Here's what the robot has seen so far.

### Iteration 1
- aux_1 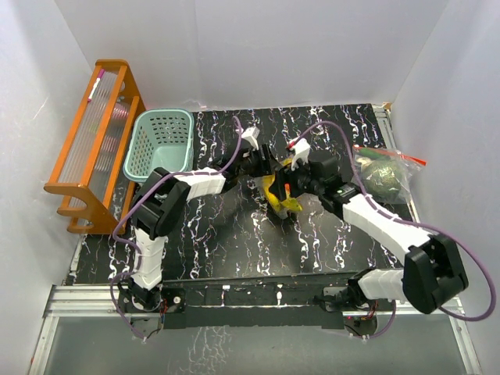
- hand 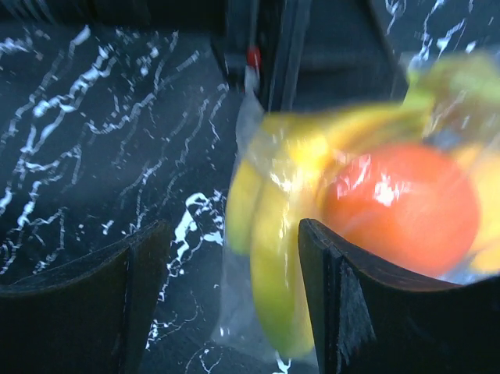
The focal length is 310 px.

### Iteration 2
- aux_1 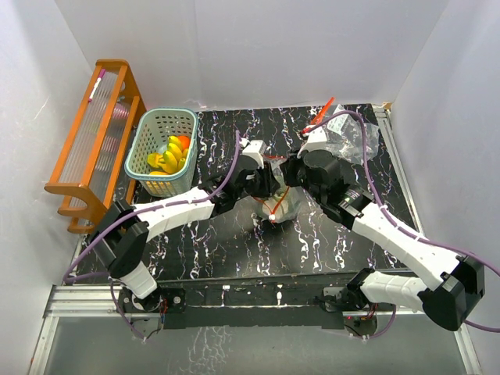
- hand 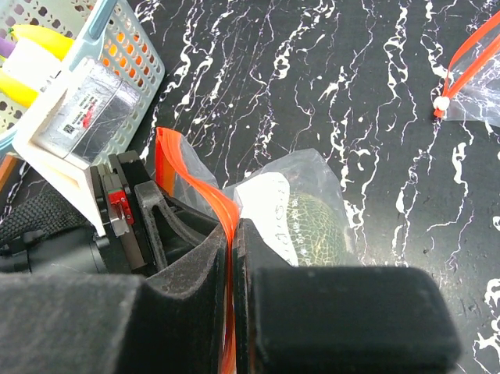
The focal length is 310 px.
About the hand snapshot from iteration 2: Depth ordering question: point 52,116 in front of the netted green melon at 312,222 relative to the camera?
yep

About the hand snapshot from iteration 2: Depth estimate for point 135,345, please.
~3.3 cm

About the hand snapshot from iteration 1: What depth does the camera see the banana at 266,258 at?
~15.4 cm

